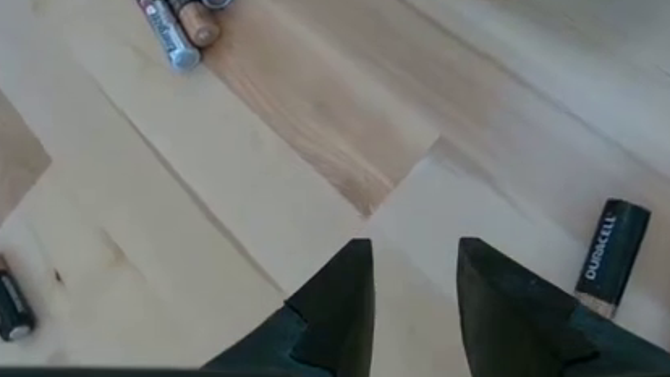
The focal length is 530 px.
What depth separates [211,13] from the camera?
250mm

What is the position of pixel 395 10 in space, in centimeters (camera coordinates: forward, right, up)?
(21.7, 2.6, 7.5)

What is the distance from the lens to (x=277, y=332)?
6.7 centimetres

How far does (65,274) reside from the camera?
25.2 centimetres

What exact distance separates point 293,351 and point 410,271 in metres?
0.14

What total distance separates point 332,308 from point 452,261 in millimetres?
124

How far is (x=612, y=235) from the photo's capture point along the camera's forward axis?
0.16 meters

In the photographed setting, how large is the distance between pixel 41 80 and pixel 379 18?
189 mm

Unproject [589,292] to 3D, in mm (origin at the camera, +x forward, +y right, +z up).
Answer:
(160, 80, -32)

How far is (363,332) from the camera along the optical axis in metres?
0.08

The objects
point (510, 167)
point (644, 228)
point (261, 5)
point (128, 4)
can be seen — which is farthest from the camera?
point (128, 4)

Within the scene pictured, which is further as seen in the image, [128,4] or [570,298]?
[128,4]

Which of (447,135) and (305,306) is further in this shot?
(447,135)

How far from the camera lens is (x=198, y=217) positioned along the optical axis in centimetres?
23.2

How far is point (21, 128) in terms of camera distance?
28.3 cm

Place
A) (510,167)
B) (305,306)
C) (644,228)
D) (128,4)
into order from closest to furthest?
(305,306)
(644,228)
(510,167)
(128,4)

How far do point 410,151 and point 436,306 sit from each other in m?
0.06

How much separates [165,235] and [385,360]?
0.367 ft

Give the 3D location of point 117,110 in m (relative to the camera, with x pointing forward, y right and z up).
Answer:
(0.261, -0.107, 0.038)

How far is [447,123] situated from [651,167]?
0.237 feet

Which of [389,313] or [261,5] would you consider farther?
[261,5]

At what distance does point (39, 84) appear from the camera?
0.934 feet

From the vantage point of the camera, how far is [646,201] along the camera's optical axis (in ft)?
0.56
